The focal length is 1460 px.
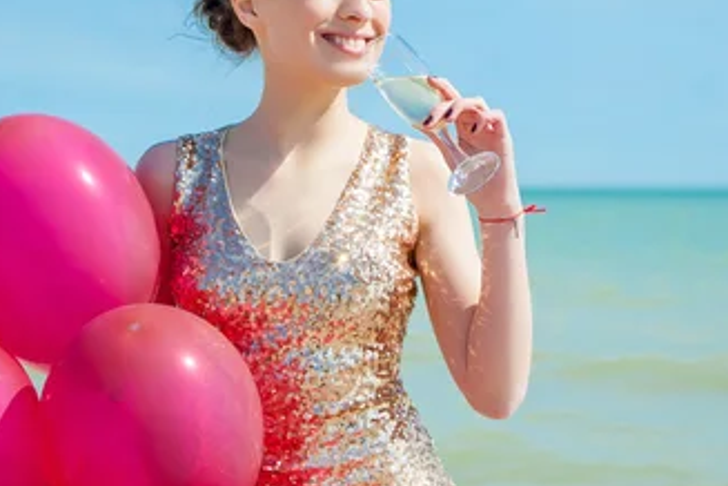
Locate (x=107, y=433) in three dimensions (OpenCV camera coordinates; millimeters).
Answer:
(-400, 297, 2282)

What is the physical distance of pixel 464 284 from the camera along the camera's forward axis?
296 centimetres

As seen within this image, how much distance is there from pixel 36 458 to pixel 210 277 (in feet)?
1.89

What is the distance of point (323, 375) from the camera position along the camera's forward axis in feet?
9.46

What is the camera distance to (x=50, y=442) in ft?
7.80

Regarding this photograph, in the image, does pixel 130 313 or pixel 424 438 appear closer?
pixel 130 313

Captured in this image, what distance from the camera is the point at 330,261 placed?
2896 mm

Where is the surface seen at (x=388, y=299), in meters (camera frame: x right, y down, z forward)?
(0.05, 0.11, 2.93)

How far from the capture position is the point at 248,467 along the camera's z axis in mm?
2405

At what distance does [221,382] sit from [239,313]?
53cm

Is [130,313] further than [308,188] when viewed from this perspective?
No

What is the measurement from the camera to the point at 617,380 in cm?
1052

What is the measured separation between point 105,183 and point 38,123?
0.17 m

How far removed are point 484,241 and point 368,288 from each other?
0.84ft

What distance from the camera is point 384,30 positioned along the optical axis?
9.63ft

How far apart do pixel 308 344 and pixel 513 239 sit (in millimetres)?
455

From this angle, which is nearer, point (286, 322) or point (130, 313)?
point (130, 313)

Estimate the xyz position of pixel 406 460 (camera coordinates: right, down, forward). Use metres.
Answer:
(0.08, 0.43, 2.92)

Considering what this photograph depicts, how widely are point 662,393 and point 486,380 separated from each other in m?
7.45

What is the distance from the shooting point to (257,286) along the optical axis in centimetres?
287

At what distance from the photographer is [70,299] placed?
258 cm
